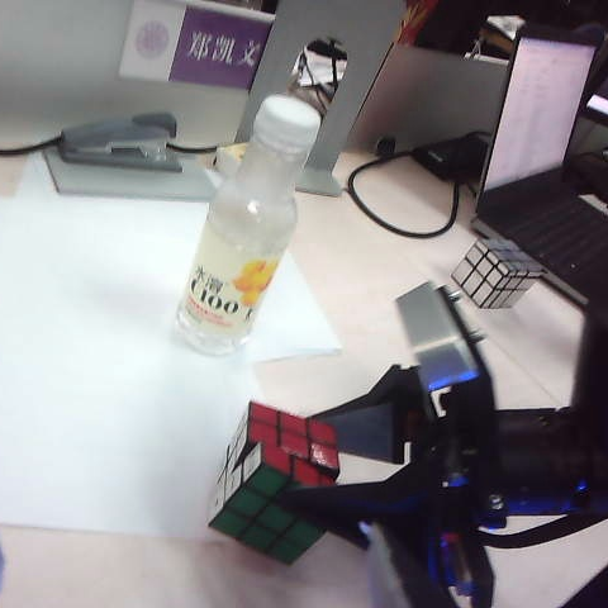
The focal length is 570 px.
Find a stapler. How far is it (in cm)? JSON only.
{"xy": [126, 142], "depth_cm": 62.2}
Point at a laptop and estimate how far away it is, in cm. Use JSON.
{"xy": [527, 205], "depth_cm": 90.4}
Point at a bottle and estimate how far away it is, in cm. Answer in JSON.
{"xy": [248, 227], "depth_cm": 39.3}
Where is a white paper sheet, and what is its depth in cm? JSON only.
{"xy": [61, 411], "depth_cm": 38.4}
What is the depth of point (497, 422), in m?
0.291
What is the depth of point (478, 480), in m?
0.290
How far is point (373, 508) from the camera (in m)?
0.293
